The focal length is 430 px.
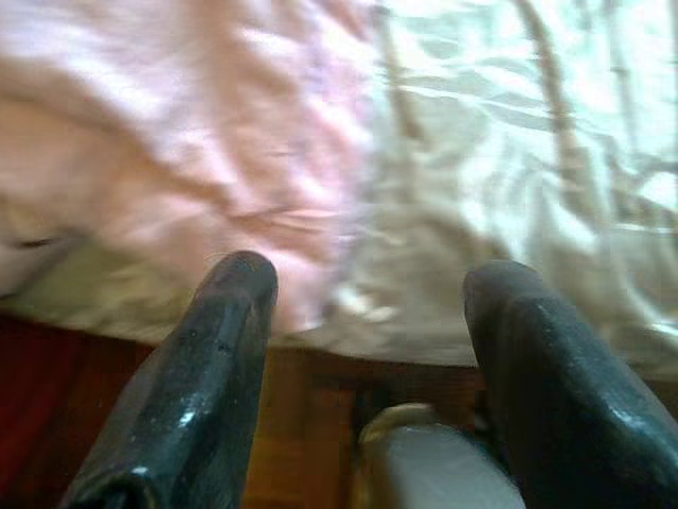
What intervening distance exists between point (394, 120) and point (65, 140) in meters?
0.183

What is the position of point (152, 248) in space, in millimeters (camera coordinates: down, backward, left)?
(-3, -237, 104)

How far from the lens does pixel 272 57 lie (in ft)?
0.750

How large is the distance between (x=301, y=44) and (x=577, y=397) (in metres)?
0.231

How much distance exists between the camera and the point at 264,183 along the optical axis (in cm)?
23.4

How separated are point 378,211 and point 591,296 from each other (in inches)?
5.51

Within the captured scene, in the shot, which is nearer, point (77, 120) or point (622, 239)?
point (77, 120)

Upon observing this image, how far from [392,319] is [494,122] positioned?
0.455 ft

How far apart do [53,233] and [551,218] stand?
288mm

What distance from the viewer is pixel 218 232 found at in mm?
233

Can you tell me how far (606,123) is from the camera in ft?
0.853

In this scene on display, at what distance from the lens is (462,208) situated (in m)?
0.255

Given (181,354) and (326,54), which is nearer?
(181,354)

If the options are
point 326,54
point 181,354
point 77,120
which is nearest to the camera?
point 181,354

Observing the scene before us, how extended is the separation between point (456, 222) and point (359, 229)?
2.28 inches

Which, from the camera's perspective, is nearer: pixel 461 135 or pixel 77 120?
pixel 77 120

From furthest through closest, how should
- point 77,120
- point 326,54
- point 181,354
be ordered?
point 326,54 → point 77,120 → point 181,354

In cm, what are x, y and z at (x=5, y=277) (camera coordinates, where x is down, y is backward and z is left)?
(1.3, -24.5, 19.2)

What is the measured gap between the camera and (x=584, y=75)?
26.5cm

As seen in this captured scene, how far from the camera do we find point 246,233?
235mm

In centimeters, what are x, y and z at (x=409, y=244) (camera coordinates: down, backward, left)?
(-0.6, -26.0, -4.3)

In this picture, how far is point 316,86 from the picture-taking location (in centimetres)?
24.2

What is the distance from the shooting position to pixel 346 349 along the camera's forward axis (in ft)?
0.976
